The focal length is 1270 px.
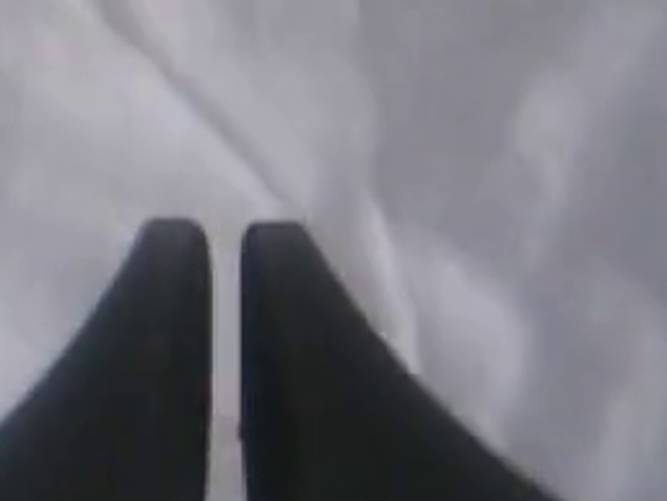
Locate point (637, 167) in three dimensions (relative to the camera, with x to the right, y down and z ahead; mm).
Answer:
(48, -13, 206)

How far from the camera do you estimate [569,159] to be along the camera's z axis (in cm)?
20.5

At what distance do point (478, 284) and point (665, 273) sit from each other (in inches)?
1.18

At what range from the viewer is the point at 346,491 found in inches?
3.11

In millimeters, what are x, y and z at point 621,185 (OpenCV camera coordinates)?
(45, -11, 206)

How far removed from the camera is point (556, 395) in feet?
0.691

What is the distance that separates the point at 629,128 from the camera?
205 millimetres

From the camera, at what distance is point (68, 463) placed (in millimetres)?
80

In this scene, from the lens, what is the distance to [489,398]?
20.8 cm

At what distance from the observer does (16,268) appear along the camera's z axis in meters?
0.183

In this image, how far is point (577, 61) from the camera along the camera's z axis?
20.3cm

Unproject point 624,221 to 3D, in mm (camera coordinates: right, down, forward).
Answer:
(46, -5, 208)

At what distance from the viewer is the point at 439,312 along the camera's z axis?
204mm
